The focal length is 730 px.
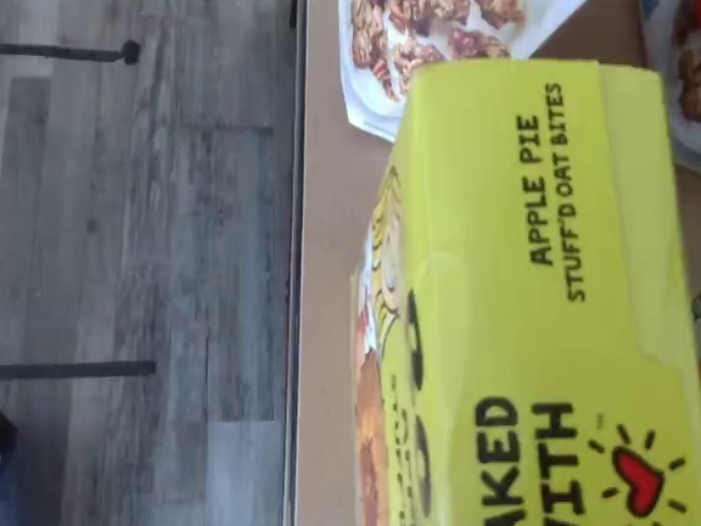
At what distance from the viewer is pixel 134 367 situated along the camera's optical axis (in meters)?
0.96

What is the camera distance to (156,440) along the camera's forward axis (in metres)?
0.94

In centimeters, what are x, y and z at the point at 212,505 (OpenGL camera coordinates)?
(-17.3, -30.5, -92.3)

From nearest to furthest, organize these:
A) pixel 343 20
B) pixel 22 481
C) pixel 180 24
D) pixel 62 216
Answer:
1. pixel 343 20
2. pixel 22 481
3. pixel 62 216
4. pixel 180 24

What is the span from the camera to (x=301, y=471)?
0.847 feet

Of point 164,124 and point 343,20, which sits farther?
point 164,124

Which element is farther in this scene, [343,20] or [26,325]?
[26,325]

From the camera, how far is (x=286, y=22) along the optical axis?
3.740ft

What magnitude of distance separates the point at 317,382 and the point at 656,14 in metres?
0.21

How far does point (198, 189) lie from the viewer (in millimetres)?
1045

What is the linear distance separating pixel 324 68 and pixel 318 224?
0.07m

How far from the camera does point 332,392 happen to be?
26.6 cm

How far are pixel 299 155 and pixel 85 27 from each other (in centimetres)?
92.0

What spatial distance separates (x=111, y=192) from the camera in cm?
103.3

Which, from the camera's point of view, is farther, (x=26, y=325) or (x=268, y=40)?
(x=268, y=40)

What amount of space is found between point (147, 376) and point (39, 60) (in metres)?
0.49

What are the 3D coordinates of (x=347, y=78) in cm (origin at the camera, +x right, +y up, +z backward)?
(-0.1, 7.2, -28.8)

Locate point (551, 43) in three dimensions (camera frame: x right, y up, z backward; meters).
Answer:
(0.089, 0.097, -0.326)

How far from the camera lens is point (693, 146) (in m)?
0.29

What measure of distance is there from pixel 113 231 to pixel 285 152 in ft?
0.86

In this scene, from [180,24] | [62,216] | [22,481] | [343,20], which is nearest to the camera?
[343,20]

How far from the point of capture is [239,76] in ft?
3.62

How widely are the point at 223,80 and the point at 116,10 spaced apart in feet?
0.63
